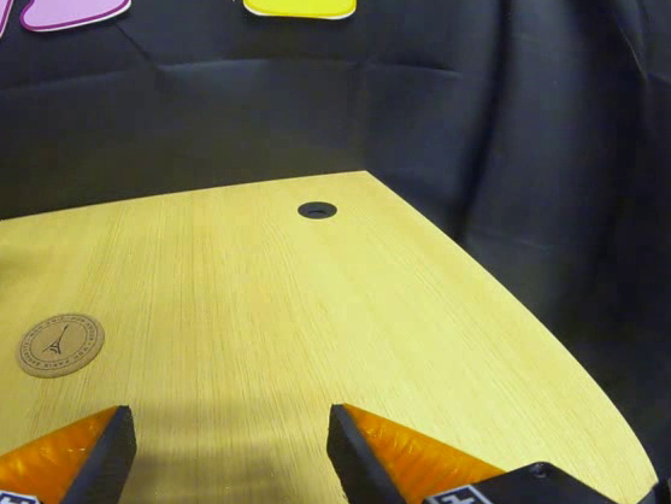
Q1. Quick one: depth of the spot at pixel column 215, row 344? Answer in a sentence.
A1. Along the camera's viewing axis, the spot at pixel column 215, row 344 is 299 mm out.

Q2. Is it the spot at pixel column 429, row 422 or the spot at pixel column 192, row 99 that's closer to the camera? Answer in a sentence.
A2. For the spot at pixel column 429, row 422 versus the spot at pixel column 192, row 99, closer to the camera is the spot at pixel column 429, row 422.

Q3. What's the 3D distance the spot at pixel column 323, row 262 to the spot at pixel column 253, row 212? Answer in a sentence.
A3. Measured point to point, the spot at pixel column 323, row 262 and the spot at pixel column 253, row 212 are 158 mm apart.

